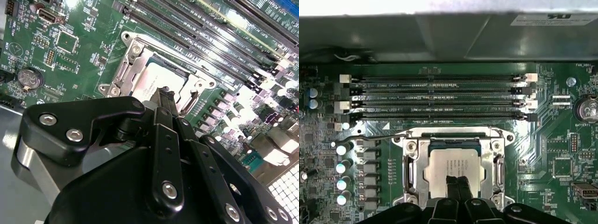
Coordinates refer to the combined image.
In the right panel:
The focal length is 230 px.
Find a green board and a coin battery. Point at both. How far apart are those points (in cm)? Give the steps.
Green board: pixel (554, 149), depth ≈ 19.3 cm
Coin battery: pixel (590, 109), depth ≈ 18.7 cm
Gap across the image ≈ 4.4 cm
Depth gap = 19.3 - 18.7 = 0.6 cm
Total distance = sqrt(gap across the image^2 + depth gap^2) = sqrt(4.4^2 + 0.6^2) = 4.4 cm
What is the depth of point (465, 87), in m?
0.191
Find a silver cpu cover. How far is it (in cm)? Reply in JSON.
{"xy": [409, 169], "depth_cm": 18.8}
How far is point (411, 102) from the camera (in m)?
0.191
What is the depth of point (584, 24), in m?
0.091
